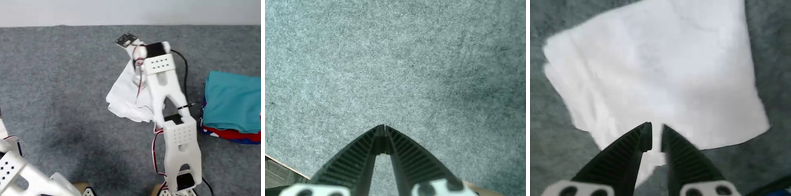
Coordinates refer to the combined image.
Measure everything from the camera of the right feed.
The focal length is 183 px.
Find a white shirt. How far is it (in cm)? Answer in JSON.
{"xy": [652, 69], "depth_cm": 17.7}
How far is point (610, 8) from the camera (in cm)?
15.9
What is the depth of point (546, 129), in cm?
19.1
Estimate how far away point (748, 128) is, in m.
0.203
